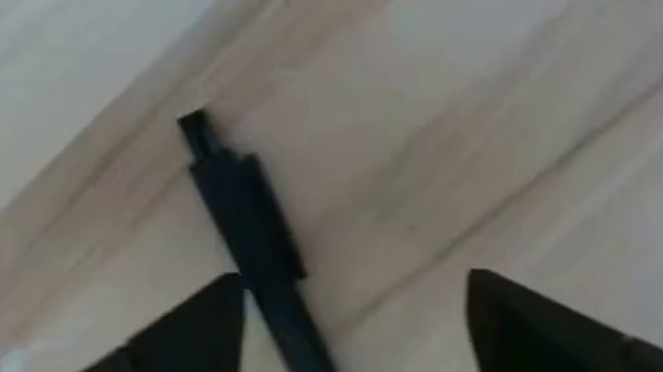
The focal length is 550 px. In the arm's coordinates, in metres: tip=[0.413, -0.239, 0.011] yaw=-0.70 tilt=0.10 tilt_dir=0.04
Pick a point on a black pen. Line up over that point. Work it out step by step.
Black pen: at (264, 246)
Where the gripper would land: (342, 263)
Gap right in the picture ~ -0.017 m
Gap up in the picture ~ 0.006 m
Picture right, in the arm's axes = (cos(yaw), sin(yaw)) = (cos(-0.70), sin(-0.70)) = (0.765, -0.644)
Picture up, in the arm's axes = (-sin(yaw), cos(yaw)) = (0.644, 0.765)
Move = gap right * picture right + gap up * picture up = -0.017 * (0.765, -0.644) + 0.006 * (0.644, 0.765) = (-0.009, 0.016) m
New position = tip + move = (0.413, -0.239) + (-0.009, 0.016) = (0.404, -0.223) m
Length of the move = sqrt((-0.009)**2 + 0.016**2) = 0.018 m
Already lined up (within 0.02 m)? 0.018 < 0.02, so yes
